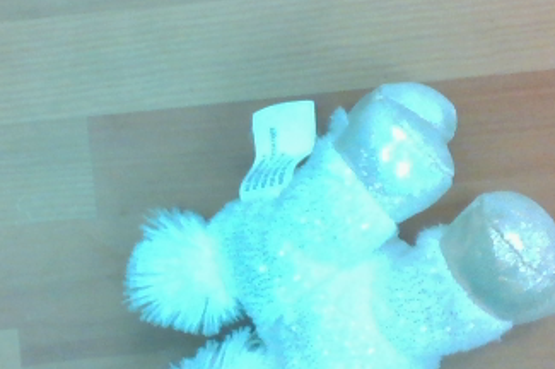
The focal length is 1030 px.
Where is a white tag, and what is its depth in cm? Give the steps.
Location: (277, 146)
Endpoints: (272, 193), (288, 102)
Apparent span = sqrt((288 - 272)**2 + (193 - 102)**2) = 92 px
Physical span ~ 3.8 cm
Distance from the camera = focal length * physical span / apparent span = 1030 * 3.8 / 92 = 42.5 cm
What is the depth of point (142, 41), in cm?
44.8
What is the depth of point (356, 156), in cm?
37.6
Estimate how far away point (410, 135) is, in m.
0.369
